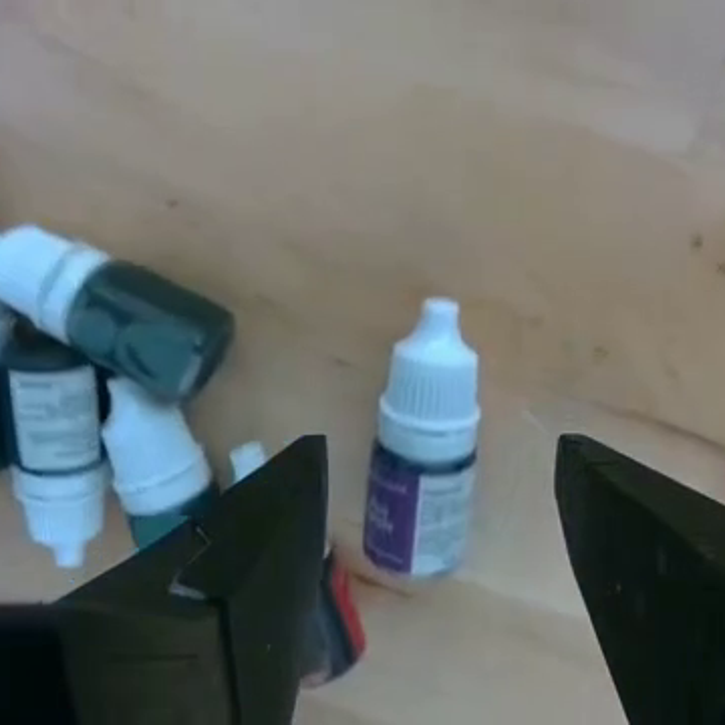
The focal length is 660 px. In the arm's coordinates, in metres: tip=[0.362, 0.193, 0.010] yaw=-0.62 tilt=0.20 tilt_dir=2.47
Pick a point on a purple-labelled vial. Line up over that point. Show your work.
Purple-labelled vial: pixel (417, 436)
Where the gripper would land: (455, 465)
Offset right in the image: about -0.007 m
Offset up in the image: about 0.005 m
Image right, in the arm's axes = (cos(yaw), sin(yaw)) = (cos(-0.62), sin(-0.62)) = (0.814, -0.581)
Image up, in the arm's axes = (-sin(yaw), cos(yaw)) = (0.581, 0.814)
Move = offset right * image right + offset up * image up = -0.007 * (0.814, -0.581) + 0.005 * (0.581, 0.814) = (-0.003, 0.008) m
Goal = tip + move = (0.362, 0.193) + (-0.003, 0.008) = (0.359, 0.201) m
Length of the move = sqrt((-0.003)^2 + 0.008^2) = 0.009 m
Already lined up (within 0.02 m)? 0.009 < 0.02, so yes
